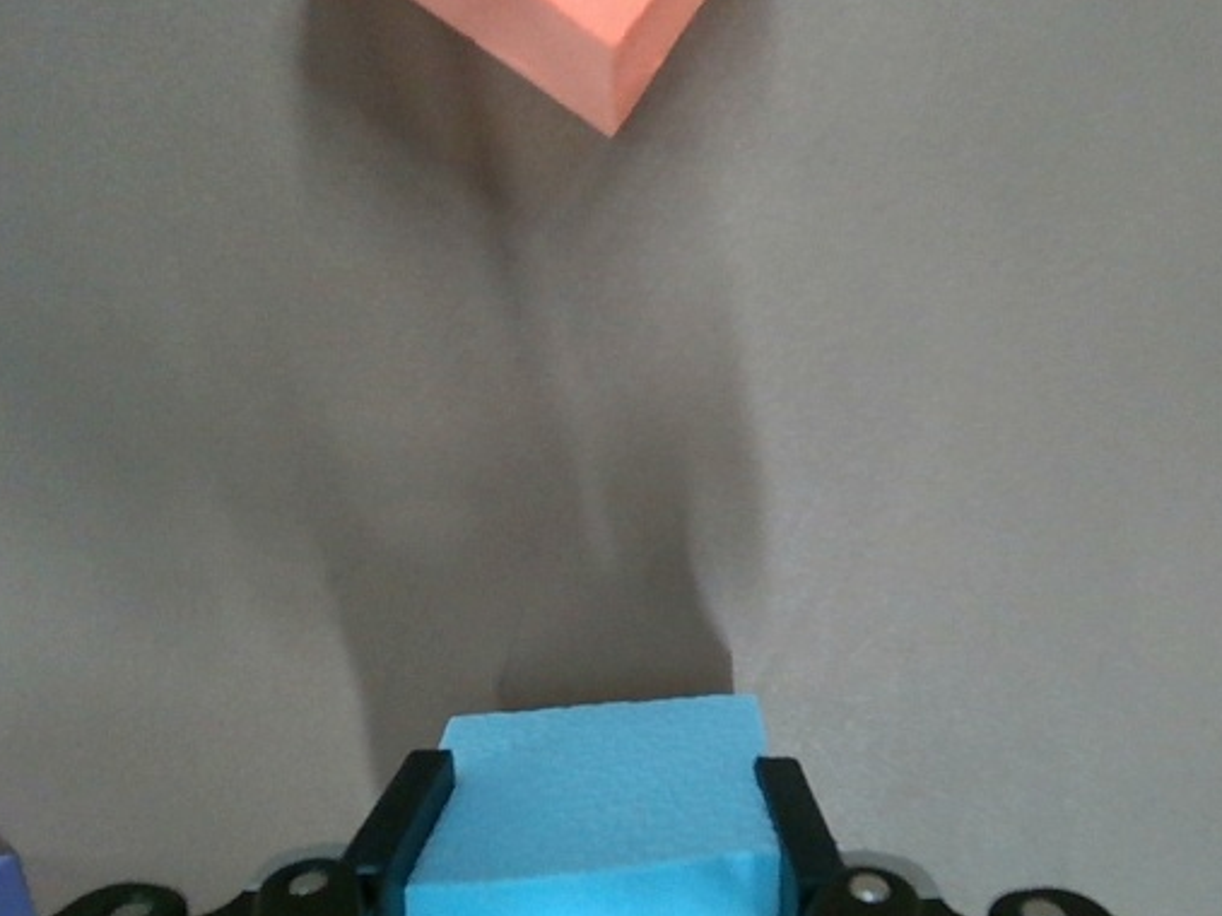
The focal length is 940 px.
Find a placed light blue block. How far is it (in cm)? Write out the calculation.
Pixel: (594, 890)
Endpoints: (413, 877), (777, 877)
Size in the image = 777 - 413 = 364 px
Physical size: about 5.1 cm
Distance = focal length * physical size / size in the image = 940 * 5.1 / 364 = 13.2 cm
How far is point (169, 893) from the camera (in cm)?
11.2
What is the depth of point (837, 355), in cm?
18.2
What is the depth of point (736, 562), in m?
0.189
